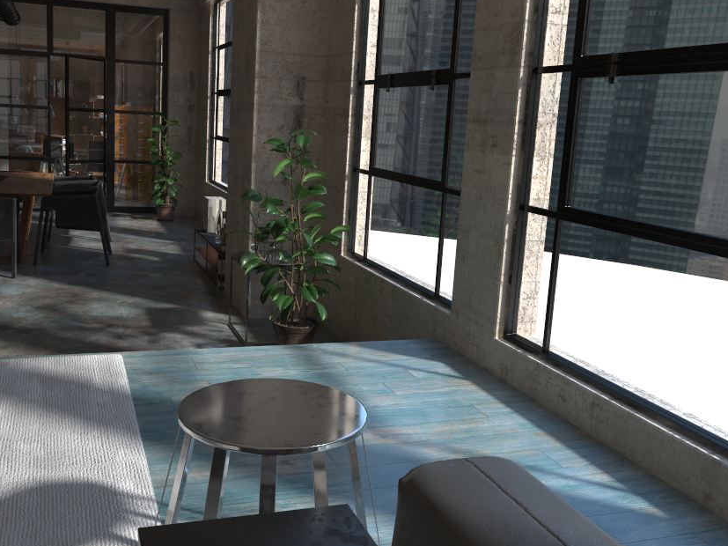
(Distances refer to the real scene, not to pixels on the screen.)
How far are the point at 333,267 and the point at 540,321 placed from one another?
2.14 metres

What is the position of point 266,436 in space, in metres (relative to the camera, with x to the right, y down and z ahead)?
(-0.21, 0.36, 1.70)

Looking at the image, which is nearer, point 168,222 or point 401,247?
point 401,247

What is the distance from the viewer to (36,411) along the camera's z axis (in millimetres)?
2945

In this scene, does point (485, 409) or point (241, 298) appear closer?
point (485, 409)

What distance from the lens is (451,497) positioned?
1.04 m

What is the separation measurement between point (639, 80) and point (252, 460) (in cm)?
197

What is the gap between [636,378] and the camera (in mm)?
2979

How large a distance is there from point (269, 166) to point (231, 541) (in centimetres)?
487

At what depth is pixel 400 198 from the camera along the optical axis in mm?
4976

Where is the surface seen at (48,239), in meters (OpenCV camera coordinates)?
(-3.76, -0.40, 9.17)

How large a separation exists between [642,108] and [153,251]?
6956mm

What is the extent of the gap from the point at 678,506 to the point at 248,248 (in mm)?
4197

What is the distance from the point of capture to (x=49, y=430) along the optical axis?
9.17 feet

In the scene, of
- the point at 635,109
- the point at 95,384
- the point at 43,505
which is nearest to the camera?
the point at 43,505

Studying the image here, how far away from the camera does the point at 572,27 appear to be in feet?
10.8

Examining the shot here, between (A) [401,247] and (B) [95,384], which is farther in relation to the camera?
(A) [401,247]

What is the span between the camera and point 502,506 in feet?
3.33

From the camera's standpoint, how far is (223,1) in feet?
33.9

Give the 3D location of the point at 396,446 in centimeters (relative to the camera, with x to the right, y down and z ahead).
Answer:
(12, 63, 288)

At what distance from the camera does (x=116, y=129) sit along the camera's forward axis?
11796 millimetres

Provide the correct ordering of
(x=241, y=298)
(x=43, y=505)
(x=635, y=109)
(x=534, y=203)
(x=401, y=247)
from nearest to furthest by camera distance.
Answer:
1. (x=43, y=505)
2. (x=635, y=109)
3. (x=534, y=203)
4. (x=401, y=247)
5. (x=241, y=298)

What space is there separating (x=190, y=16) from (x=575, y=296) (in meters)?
9.85
